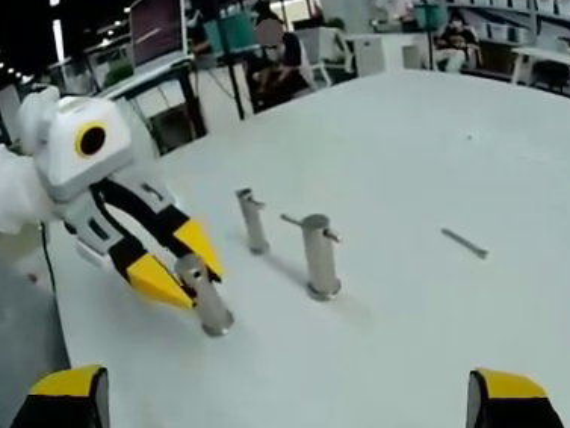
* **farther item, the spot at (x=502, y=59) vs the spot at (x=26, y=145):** the spot at (x=502, y=59)
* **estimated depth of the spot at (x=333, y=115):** 63.0 cm
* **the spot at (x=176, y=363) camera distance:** 20.5 cm
